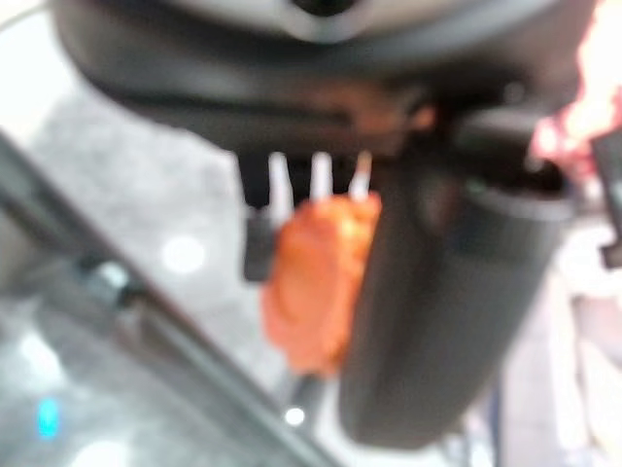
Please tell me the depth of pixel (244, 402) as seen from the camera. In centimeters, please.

23 cm or so.

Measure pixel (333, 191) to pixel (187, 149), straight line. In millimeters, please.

Estimated: 508 mm.

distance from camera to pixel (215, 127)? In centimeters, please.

6 cm, roughly.

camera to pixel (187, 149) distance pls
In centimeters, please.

Approximately 56 cm.

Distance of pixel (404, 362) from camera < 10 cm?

yes

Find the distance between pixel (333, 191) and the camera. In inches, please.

That's 6 in.

